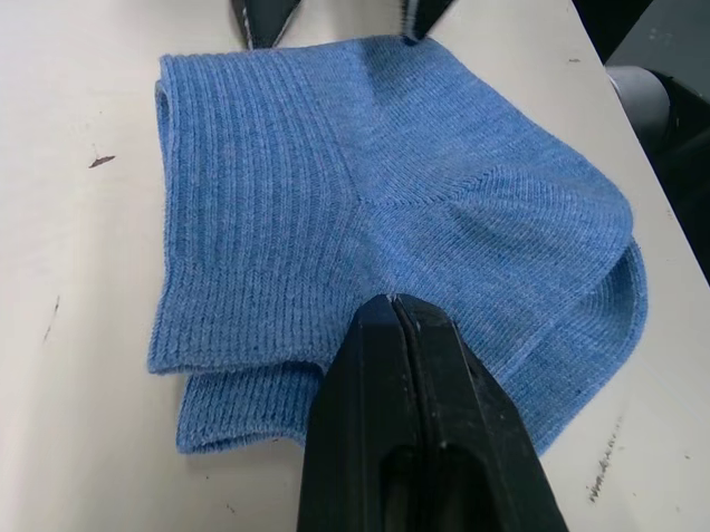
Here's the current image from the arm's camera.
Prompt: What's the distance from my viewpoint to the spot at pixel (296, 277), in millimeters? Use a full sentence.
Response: From the lens, the spot at pixel (296, 277) is about 94 mm away.

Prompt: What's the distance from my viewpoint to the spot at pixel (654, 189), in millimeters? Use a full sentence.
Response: From the lens, the spot at pixel (654, 189) is about 128 mm away.

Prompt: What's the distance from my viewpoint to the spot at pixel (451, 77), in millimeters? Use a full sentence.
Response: From the lens, the spot at pixel (451, 77) is about 132 mm away.

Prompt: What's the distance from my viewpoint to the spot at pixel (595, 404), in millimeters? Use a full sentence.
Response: From the lens, the spot at pixel (595, 404) is about 93 mm away.

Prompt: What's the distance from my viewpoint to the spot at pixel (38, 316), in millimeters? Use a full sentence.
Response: From the lens, the spot at pixel (38, 316) is about 103 mm away.

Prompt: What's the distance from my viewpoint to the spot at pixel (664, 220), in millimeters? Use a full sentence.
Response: From the lens, the spot at pixel (664, 220) is about 121 mm away.

